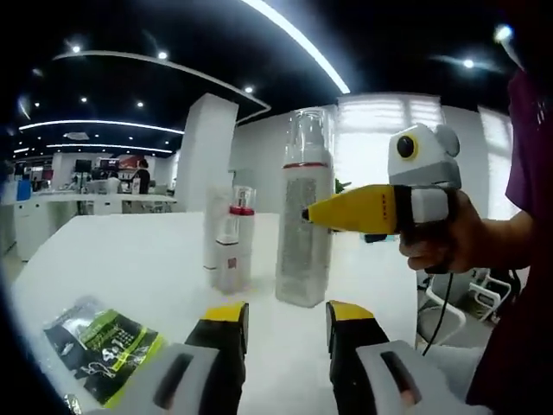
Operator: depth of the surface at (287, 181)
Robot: 10.5 cm.
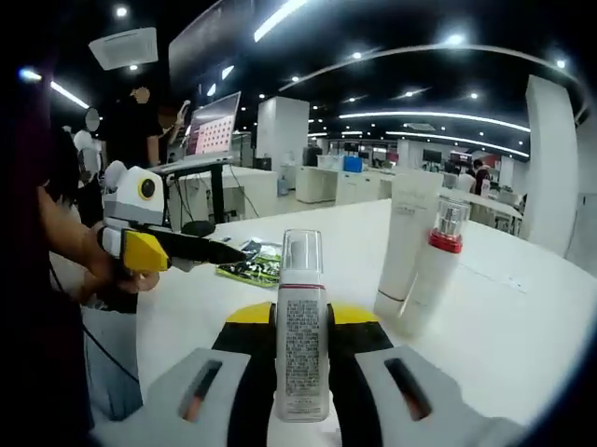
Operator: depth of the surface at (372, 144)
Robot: 515.3 cm.
